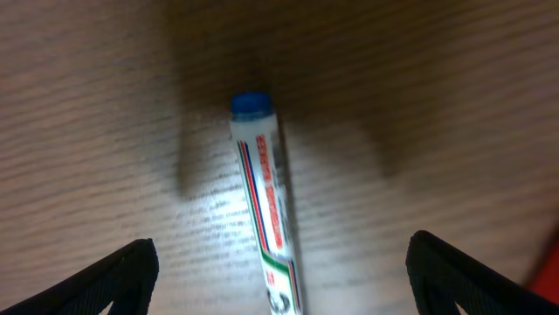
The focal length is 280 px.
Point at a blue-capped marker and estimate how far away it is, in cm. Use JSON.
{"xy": [253, 121], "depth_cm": 8.7}
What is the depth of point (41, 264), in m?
0.130
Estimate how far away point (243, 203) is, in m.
0.116
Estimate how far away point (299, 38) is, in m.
0.093
